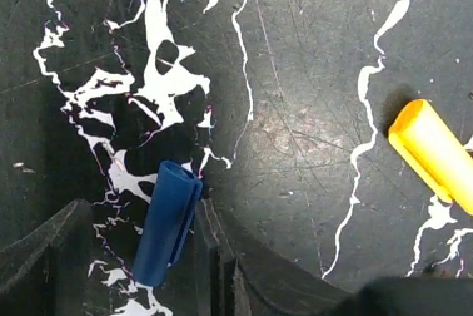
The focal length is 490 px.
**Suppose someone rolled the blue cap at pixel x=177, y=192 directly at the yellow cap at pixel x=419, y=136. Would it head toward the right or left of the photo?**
Right.

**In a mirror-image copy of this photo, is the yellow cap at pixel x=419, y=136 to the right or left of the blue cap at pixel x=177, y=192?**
Left.

